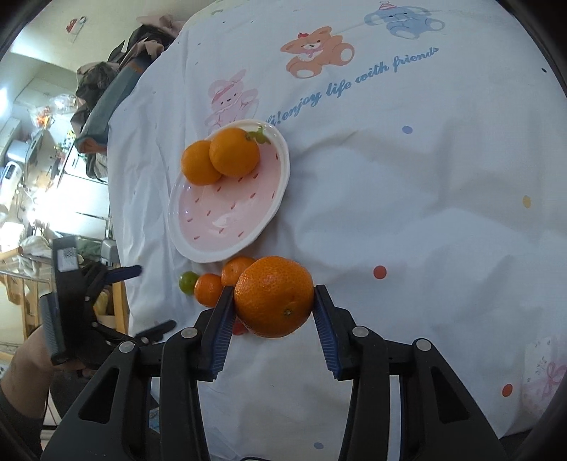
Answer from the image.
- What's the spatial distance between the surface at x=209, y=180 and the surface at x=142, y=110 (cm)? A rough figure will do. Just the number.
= 43
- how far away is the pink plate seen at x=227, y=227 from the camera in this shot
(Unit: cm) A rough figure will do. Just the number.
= 27
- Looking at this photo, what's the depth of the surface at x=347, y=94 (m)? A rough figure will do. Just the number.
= 0.20
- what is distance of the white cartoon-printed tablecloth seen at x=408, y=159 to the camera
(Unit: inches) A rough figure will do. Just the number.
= 6
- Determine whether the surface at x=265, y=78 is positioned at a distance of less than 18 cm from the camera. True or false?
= False
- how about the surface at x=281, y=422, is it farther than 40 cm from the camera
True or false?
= False
